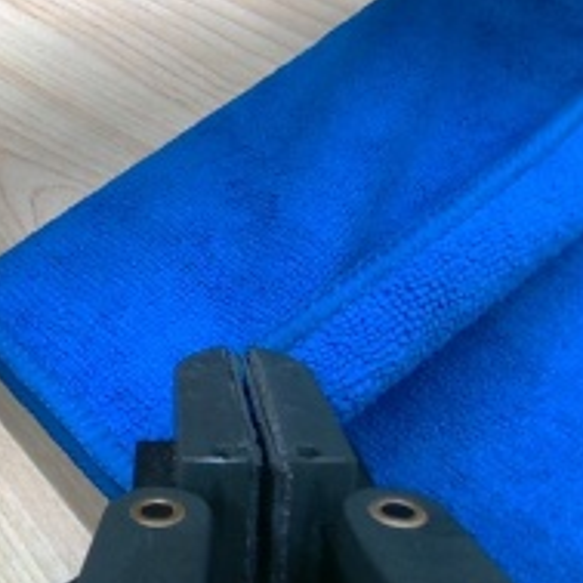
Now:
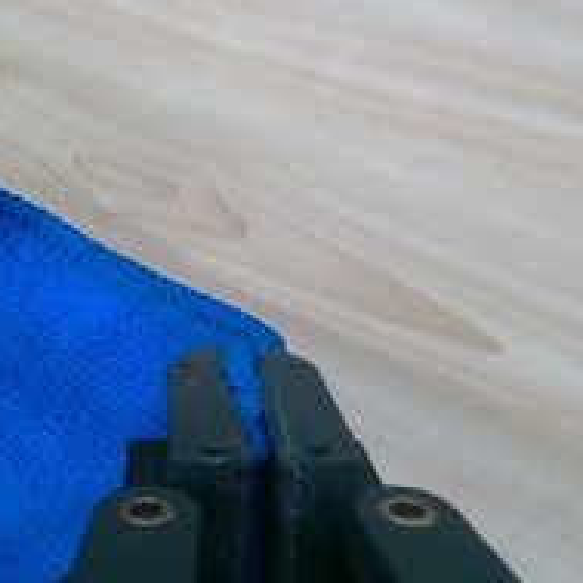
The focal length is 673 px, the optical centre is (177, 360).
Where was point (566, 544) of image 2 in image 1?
out of view
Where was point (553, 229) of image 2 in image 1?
out of view
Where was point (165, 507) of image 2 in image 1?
on the gripper
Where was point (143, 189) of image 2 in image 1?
out of view
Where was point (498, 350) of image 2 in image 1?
out of view
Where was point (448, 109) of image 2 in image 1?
out of view
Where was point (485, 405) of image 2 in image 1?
out of view
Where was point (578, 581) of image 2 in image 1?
out of view
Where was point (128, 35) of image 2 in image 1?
out of view
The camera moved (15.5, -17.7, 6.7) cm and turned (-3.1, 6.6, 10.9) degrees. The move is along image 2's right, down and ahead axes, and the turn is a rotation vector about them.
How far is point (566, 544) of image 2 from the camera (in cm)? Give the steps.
In image 1: out of view, so can't triangulate
Depth ~ 13.9 cm
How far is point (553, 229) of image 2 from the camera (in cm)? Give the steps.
In image 1: out of view, so can't triangulate
Depth ~ 17.7 cm
